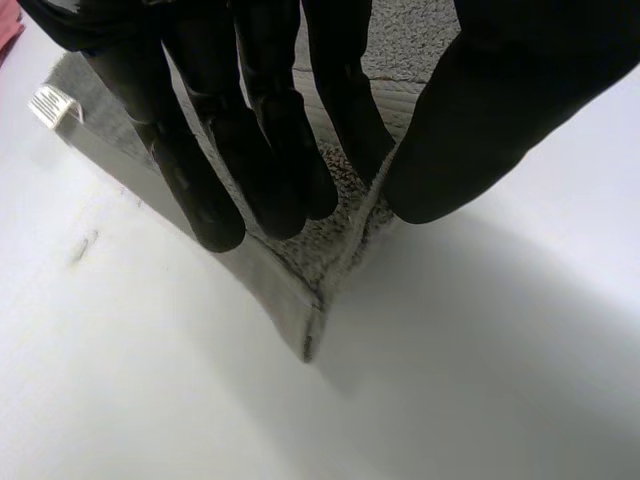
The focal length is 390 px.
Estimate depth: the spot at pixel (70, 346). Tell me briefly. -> 22.9 centimetres or so.
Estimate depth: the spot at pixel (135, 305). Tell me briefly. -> 22.1 centimetres or so.
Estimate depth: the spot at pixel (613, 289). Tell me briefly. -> 14.4 centimetres or so.
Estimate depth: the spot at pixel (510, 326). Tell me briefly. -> 14.9 centimetres or so.
